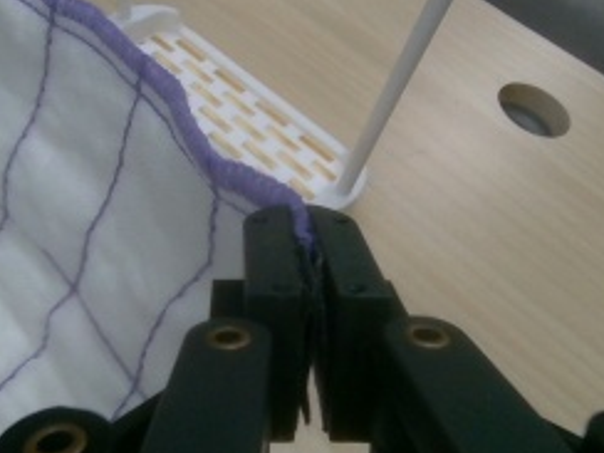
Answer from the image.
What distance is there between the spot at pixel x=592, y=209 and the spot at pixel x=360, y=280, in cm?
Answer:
Somewhere around 29.5 centimeters.
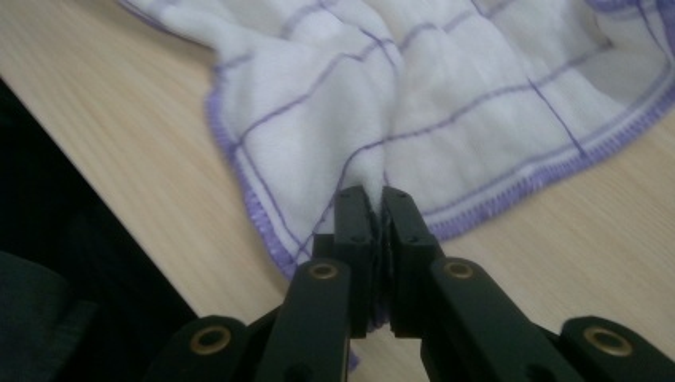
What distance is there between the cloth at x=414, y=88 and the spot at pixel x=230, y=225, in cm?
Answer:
Somewhere around 9.6 centimeters.
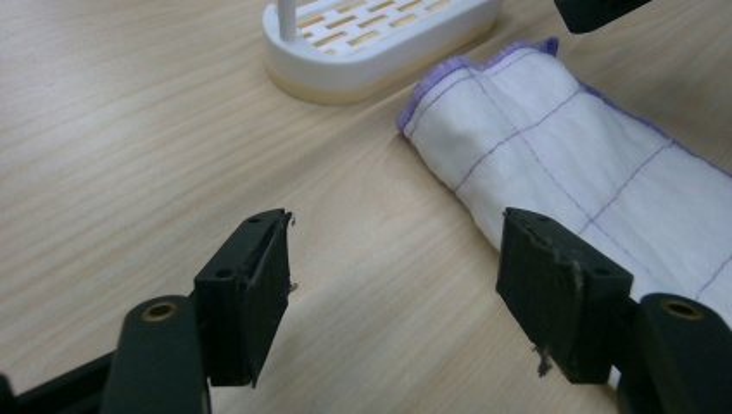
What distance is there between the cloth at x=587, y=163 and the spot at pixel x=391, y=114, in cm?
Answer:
Somewhere around 9.1 centimeters.
